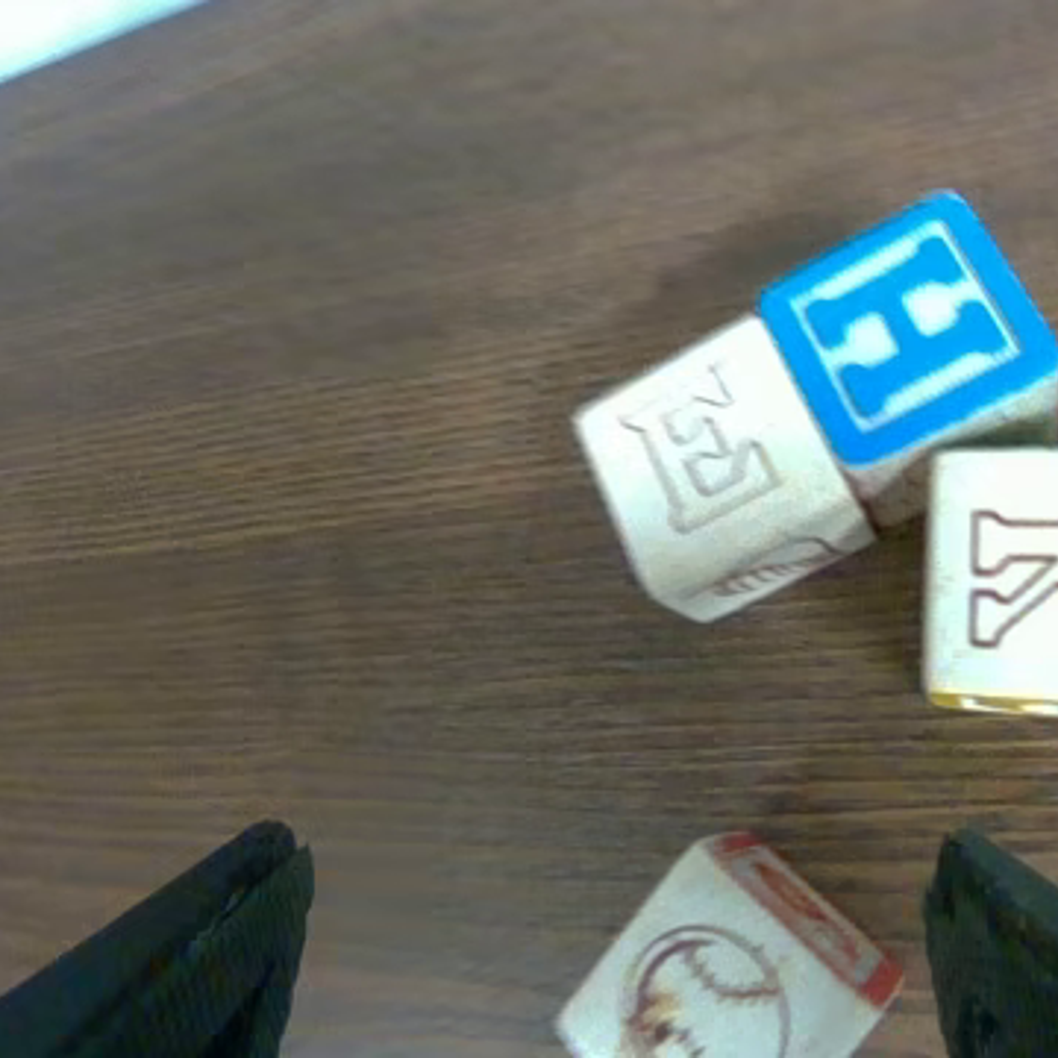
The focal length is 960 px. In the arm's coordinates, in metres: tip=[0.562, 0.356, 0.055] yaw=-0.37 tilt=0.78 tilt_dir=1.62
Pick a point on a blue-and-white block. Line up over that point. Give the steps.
Blue-and-white block: at (918, 348)
Where the gripper would land: (698, 858)
Error right in the picture ≈ 0.032 m
Error up in the picture ≈ 0.064 m
Picture right, in the arm's axes = (cos(yaw), sin(yaw)) = (cos(-0.37), sin(-0.37)) = (0.932, -0.362)
Picture up, in the arm's axes = (-sin(yaw), cos(yaw)) = (0.362, 0.932)
Move = error right * picture right + error up * picture up = 0.032 * (0.932, -0.362) + 0.064 * (0.362, 0.932) = (0.053, 0.048) m
New position = tip + move = (0.562, 0.356) + (0.053, 0.048) = (0.615, 0.404) m
Distance to move = sqrt(0.053^2 + 0.048^2) = 0.072 m
Lined up before moving (within 0.02 m)? 0.072 >= 0.02, so no
